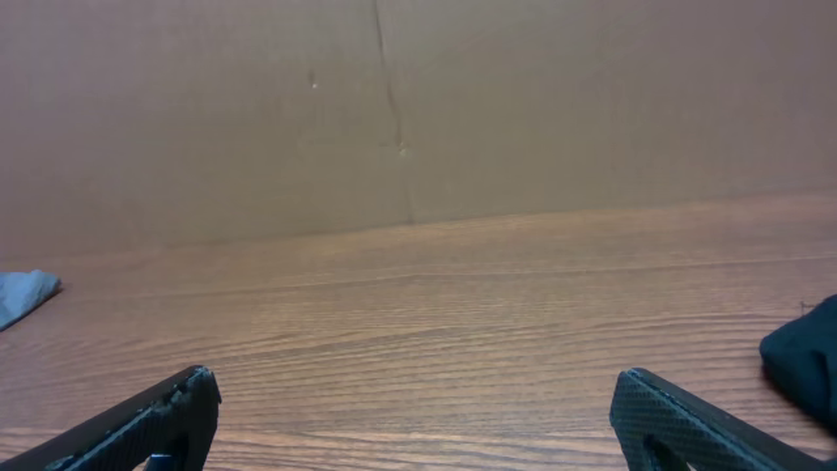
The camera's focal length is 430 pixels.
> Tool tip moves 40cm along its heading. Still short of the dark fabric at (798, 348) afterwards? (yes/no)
no
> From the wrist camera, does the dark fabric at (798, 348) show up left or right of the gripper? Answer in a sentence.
The side of the gripper that the dark fabric at (798, 348) is on is the right.
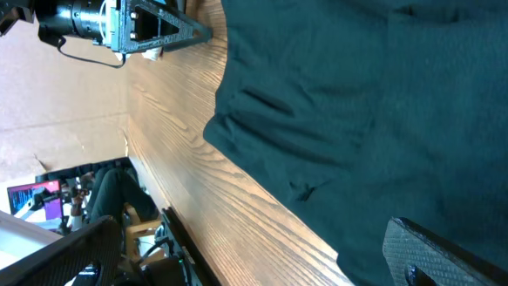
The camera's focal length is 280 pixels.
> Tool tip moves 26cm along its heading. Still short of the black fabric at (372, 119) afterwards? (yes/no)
no
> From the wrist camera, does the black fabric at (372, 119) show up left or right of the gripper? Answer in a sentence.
The side of the gripper that the black fabric at (372, 119) is on is the right.
